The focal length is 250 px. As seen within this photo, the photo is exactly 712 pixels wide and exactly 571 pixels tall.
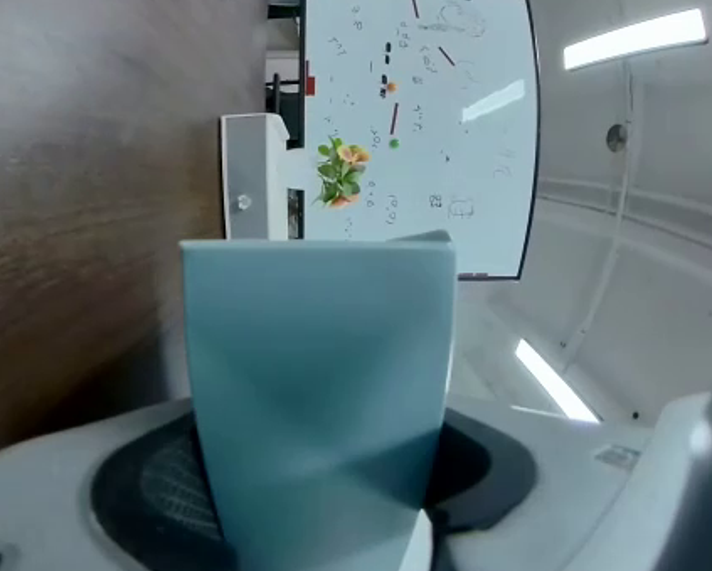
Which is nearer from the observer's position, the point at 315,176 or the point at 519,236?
the point at 315,176

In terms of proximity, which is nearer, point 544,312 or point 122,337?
point 122,337

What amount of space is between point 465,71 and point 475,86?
0.207 ft

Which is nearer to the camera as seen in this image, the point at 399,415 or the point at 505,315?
the point at 399,415

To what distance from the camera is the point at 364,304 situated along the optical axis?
0.244ft

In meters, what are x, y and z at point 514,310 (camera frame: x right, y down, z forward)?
(2.157, 0.362, 3.302)

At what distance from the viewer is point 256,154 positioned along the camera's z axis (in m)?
0.306

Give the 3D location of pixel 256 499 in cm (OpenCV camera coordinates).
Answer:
(-3.4, 8.2, 7.6)

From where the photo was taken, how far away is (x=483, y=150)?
811 mm

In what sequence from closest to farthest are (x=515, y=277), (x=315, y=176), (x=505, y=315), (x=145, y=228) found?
(x=145, y=228) < (x=315, y=176) < (x=515, y=277) < (x=505, y=315)

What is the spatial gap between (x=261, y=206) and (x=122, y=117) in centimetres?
22.6

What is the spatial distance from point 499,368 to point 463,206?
337.1 centimetres

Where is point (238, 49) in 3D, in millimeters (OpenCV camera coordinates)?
(-184, -401, 298)

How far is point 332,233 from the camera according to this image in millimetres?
848

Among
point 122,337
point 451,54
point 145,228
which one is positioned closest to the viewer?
point 122,337

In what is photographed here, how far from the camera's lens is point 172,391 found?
0.191 metres

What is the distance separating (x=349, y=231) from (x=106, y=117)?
0.775 m

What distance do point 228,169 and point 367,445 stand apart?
0.362 metres

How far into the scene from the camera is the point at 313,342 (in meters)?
0.073

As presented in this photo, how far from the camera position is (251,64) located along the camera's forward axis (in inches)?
14.80

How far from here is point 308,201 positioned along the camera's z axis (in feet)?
2.611

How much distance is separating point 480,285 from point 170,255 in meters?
3.801

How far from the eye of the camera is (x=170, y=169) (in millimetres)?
181
